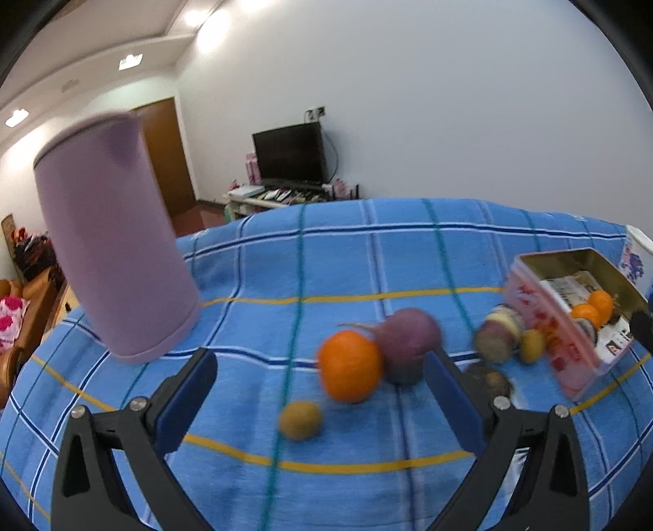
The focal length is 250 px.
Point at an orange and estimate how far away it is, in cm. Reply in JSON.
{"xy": [350, 362], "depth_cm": 13.9}
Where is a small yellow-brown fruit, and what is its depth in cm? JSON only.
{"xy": [300, 419], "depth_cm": 13.0}
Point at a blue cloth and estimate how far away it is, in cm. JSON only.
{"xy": [277, 277], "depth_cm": 26.6}
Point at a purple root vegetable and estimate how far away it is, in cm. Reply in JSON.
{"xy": [409, 334], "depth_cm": 14.2}
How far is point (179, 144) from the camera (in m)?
3.263
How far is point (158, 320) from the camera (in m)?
0.197
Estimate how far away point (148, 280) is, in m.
0.185
